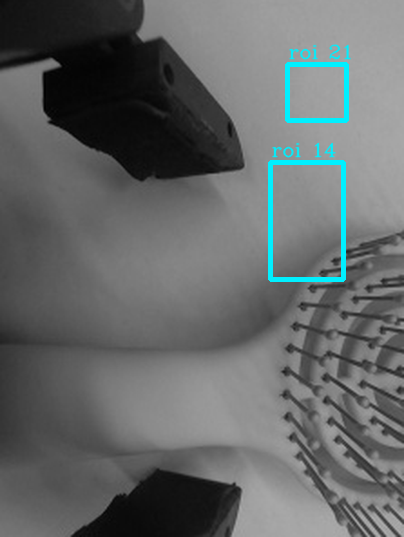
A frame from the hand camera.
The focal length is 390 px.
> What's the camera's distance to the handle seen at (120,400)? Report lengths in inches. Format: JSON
{"result_in": 3.5}
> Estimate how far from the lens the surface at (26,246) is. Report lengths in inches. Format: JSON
{"result_in": 4.8}
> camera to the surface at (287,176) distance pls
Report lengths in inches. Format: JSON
{"result_in": 5.2}
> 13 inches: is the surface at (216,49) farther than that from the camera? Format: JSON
{"result": false}
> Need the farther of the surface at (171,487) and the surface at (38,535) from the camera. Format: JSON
{"result": "surface at (38,535)"}
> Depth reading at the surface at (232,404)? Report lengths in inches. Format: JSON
{"result_in": 3.6}
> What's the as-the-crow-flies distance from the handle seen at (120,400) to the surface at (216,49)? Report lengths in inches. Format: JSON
{"result_in": 4.4}
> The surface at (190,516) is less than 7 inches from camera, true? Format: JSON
{"result": true}
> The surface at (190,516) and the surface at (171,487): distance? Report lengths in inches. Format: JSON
{"result_in": 0.5}
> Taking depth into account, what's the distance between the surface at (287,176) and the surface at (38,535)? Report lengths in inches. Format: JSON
{"result_in": 5.6}
